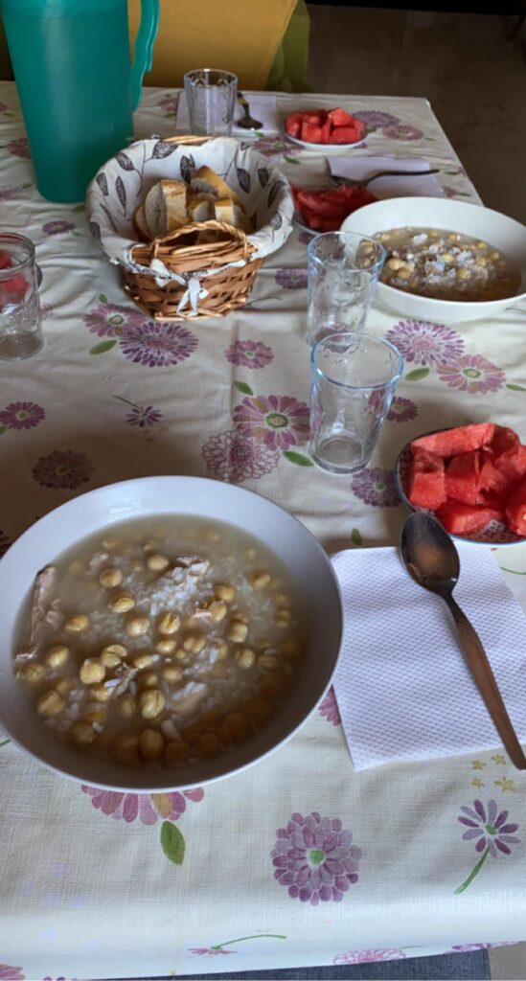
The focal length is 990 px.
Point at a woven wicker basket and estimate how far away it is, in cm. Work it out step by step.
Location: (192, 268)
Opposite edges: (147, 313), (280, 175)
Apparent size = sqrt((280 - 147)**2 + (313 - 175)**2) = 192 px
True size ~ 20.9 cm
Distance = focal length * true size / apparent size = 990 * 20.9 / 192 = 107.8 cm
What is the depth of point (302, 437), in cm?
102.5
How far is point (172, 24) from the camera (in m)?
1.947
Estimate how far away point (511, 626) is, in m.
0.859
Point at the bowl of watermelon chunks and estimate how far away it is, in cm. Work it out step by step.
Location: (324, 128)
Opposite edges: (284, 127), (366, 129)
Apparent size = sqrt((366 - 284)**2 + (129 - 127)**2) = 82 px
True size ~ 12.6 cm
Distance = focal length * true size / apparent size = 990 * 12.6 / 82 = 152.1 cm
